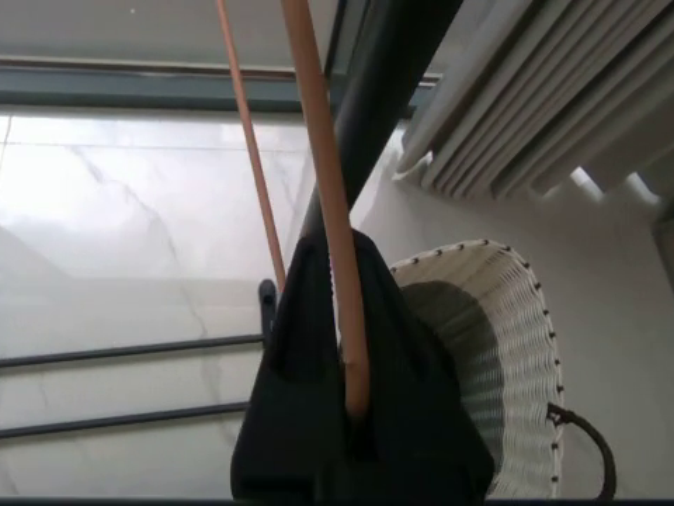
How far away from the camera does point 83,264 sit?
0.992 metres

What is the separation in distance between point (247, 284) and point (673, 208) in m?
1.158

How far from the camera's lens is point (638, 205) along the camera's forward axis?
133.2 centimetres

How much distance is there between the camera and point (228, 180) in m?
1.119

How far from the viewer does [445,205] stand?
48.00 inches

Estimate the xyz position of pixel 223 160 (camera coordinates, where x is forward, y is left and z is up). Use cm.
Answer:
(113.2, 28.6, 23.4)

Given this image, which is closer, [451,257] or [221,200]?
[451,257]

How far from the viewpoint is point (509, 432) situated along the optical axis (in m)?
0.746

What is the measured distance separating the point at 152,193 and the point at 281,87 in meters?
0.426

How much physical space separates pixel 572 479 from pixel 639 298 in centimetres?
50.2

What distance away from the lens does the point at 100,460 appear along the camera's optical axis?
89.4 centimetres

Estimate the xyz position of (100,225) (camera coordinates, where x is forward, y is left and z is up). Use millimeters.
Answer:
(1025, 558, 66)

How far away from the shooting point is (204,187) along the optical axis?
110.3 cm

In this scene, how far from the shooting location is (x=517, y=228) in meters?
1.241

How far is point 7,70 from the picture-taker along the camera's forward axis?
103.9cm

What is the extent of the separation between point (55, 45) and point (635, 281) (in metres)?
1.585

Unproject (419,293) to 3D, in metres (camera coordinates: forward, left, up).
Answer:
(0.853, -0.150, -0.073)

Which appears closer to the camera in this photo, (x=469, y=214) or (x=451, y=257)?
(x=451, y=257)

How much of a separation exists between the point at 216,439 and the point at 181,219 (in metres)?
0.507

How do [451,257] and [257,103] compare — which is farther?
[257,103]

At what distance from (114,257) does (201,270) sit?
0.667ft
